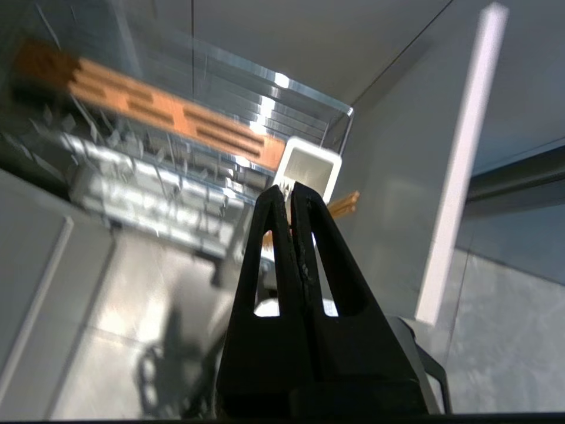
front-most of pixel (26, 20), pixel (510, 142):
pixel (26, 20)
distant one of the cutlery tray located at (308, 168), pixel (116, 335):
pixel (116, 335)
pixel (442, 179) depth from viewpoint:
12.2 inches
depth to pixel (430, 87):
15.6 inches
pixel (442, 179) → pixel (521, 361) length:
45.0 inches
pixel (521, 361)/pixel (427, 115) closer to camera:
pixel (427, 115)
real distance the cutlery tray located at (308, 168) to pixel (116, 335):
28.5 inches
